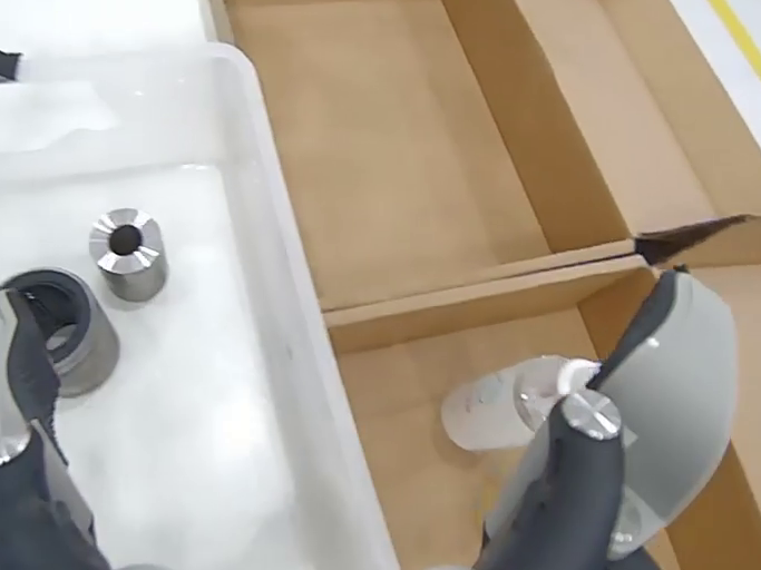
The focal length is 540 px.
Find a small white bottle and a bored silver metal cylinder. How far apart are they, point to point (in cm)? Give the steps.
Small white bottle: at (500, 403), depth ≈ 25.7 cm
Bored silver metal cylinder: at (129, 256), depth ≈ 28.0 cm
Gap in the image plane ≈ 20.1 cm
Depth gap = 28.0 − 25.7 = 2.3 cm
Total distance = √(gap in the image plane² + depth gap²) = √(20.1² + 2.3²) = 20.2 cm
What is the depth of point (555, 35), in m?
0.395
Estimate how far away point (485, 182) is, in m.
0.393
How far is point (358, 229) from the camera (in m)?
0.360
